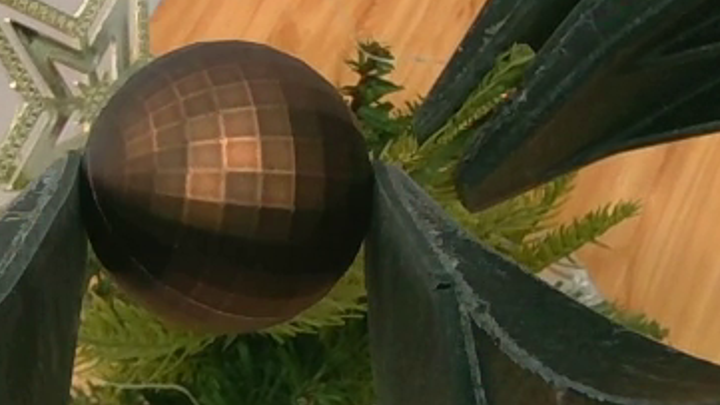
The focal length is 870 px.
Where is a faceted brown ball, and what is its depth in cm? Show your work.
Location: (230, 170)
Edges: (228, 42), (228, 332)
Size in the image = 332 - 42 = 290 px
True size ~ 4.5 cm
Depth = focal length * true size / size in the image = 870 * 4.5 / 290 = 13.5 cm
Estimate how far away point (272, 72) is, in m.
0.14
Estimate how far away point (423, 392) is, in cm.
9.6
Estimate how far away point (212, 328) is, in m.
0.13
